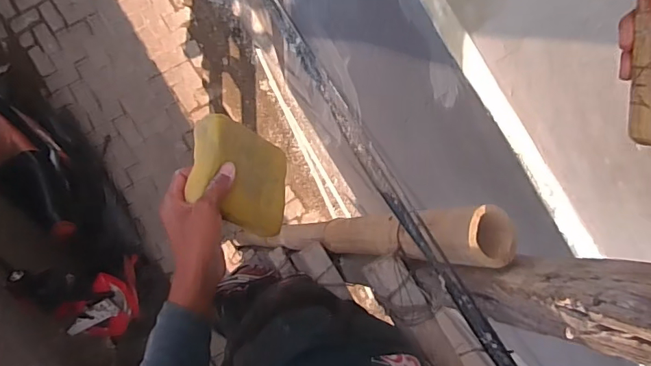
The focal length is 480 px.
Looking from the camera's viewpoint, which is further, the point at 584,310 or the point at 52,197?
the point at 52,197

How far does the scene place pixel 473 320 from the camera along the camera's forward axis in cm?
40.9

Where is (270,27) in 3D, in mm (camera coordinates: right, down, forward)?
(-327, -923, 2827)

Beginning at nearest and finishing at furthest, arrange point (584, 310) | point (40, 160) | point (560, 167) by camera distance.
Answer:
1. point (584, 310)
2. point (560, 167)
3. point (40, 160)

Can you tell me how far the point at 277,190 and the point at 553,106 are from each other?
39.4 centimetres

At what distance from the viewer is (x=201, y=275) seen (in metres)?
0.487

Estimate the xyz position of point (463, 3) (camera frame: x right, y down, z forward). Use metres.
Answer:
(0.207, -0.268, 0.715)

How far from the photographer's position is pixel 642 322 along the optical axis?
0.276 m

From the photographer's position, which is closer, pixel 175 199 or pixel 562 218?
pixel 175 199

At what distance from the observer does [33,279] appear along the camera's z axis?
2123 millimetres

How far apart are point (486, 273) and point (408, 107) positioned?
2.510 ft

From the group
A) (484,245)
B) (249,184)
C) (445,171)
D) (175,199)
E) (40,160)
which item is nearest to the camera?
(484,245)

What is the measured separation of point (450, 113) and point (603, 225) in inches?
13.46

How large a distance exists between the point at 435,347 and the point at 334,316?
5.92 inches

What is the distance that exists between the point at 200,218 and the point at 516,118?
52.4 cm

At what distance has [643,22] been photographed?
1.052 ft

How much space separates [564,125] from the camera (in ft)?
2.150

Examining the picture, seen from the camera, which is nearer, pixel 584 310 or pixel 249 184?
pixel 584 310

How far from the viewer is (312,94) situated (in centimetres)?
232.7

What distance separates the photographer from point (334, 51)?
1455mm

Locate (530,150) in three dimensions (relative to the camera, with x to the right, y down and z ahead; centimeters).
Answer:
(32.8, -5.2, 76.5)

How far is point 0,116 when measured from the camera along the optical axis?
2.191 meters

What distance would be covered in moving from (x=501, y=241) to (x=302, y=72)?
1996 millimetres
